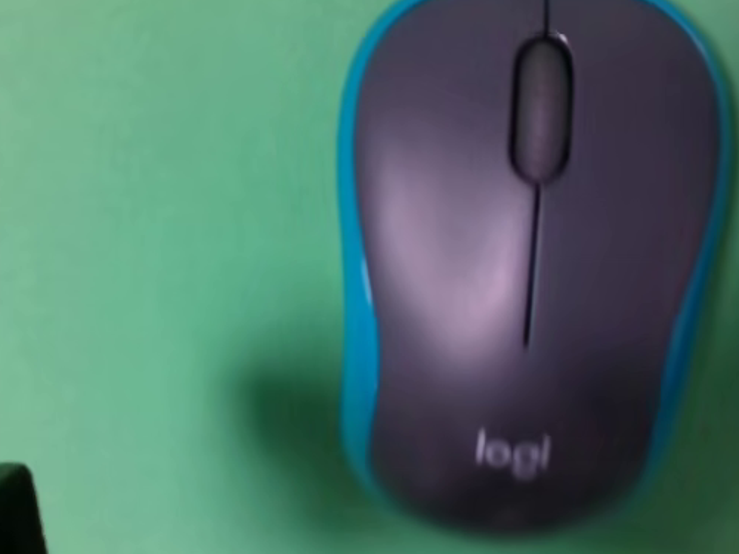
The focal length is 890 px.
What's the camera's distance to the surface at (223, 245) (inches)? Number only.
6.5
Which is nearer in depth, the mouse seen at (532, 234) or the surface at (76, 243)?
mouse seen at (532, 234)
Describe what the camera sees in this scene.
A dark computer mouse with blue sides and a light logo lies on a plain green surface. It fills much of the right side of the view, and the picture is slightly blurry. A small black shape pokes in at the bottom left corner, and a soft shadow falls on the green surface.
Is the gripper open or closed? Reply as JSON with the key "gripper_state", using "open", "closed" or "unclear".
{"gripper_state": "unclear"}
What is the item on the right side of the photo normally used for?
It is used to move a pointer and click on things on a computer.
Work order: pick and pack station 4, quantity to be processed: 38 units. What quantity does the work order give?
The work order gives a quantity of 38 units.
